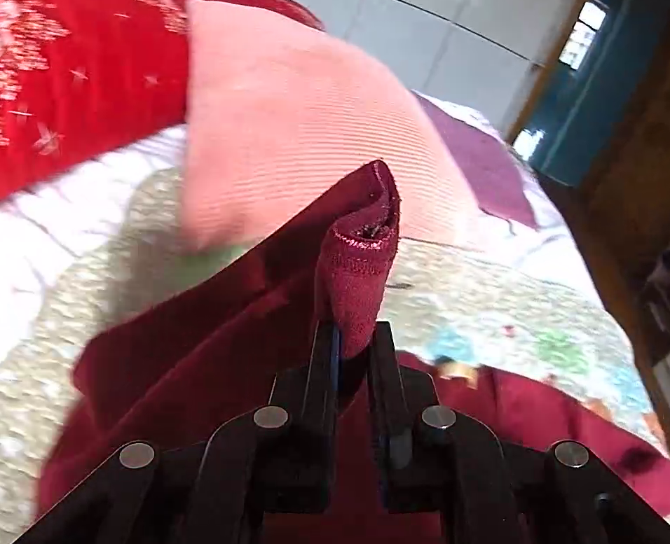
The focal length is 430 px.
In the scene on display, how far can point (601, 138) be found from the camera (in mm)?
2790

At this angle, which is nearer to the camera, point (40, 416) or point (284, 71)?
point (40, 416)

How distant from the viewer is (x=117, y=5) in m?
0.435

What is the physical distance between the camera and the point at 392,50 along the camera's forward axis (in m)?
1.777

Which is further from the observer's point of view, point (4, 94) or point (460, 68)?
point (460, 68)

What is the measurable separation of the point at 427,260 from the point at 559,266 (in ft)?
1.000

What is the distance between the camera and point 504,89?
73.14 inches

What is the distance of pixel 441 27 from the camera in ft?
5.535

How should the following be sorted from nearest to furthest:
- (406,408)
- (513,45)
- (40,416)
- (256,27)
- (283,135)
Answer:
1. (406,408)
2. (40,416)
3. (283,135)
4. (256,27)
5. (513,45)

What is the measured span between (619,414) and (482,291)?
252 mm

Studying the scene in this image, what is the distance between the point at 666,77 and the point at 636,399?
2950 millimetres

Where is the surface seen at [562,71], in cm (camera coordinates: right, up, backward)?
(162.7, 140.2, -253.6)

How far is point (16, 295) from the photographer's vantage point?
0.302 meters

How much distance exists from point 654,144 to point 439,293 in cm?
276.9

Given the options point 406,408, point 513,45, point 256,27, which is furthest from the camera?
point 513,45

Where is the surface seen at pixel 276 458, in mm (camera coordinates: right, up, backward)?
(-11, -35, -75)

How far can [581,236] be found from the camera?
2.389m

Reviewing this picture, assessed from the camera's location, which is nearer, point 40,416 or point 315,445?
point 315,445

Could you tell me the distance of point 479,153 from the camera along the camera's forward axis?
850mm

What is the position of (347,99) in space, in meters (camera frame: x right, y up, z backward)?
(0.014, 0.198, -0.468)

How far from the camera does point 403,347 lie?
0.419 m

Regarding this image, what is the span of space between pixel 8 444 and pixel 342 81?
0.498 meters

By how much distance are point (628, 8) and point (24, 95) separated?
11.349 feet
